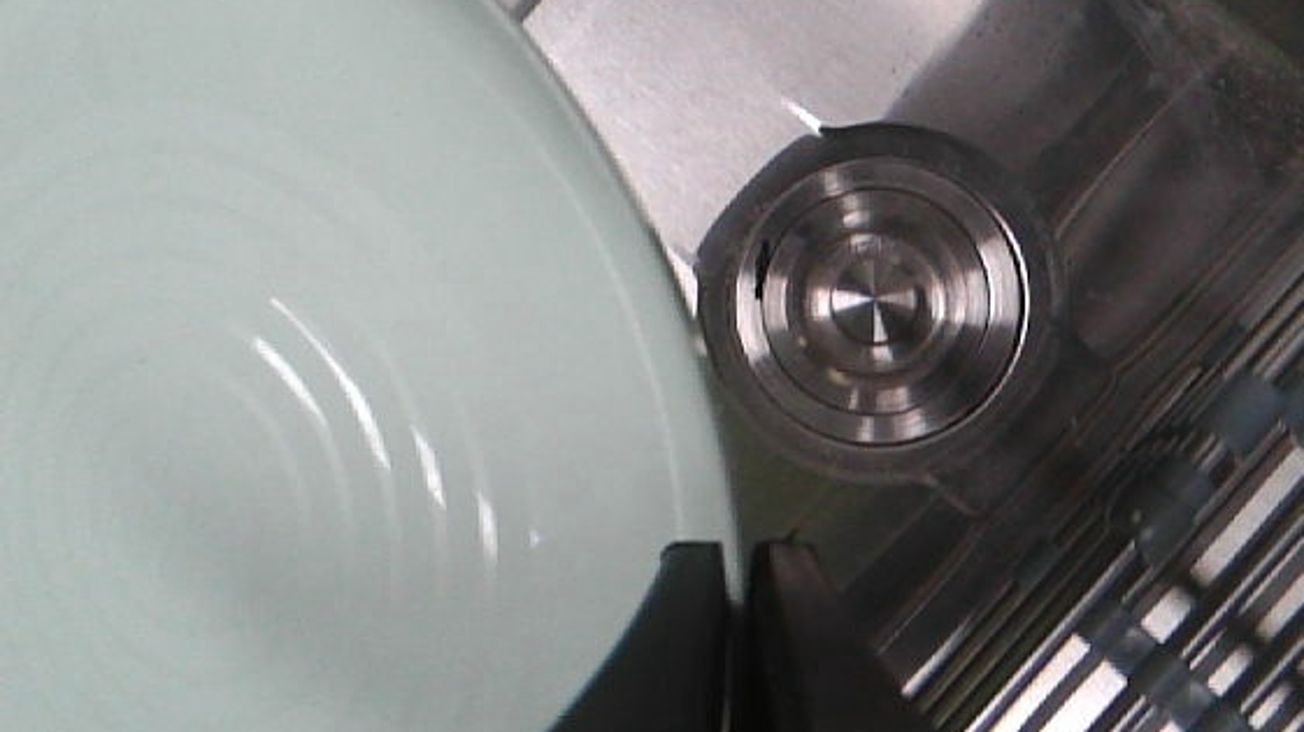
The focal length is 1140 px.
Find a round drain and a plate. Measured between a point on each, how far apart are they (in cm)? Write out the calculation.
Round drain: pixel (875, 277), depth: about 43.7 cm
Plate: pixel (359, 445), depth: about 14.9 cm
Gap across the image: about 10.6 cm
Depth gap = 43.7 - 14.9 = 28.8 cm
Total distance = sqrt(gap across the image^2 + depth gap^2) = sqrt(10.6^2 + 28.8^2) = 30.7 cm
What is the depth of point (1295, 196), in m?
0.407
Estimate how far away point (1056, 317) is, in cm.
42.2
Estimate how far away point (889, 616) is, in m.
0.416
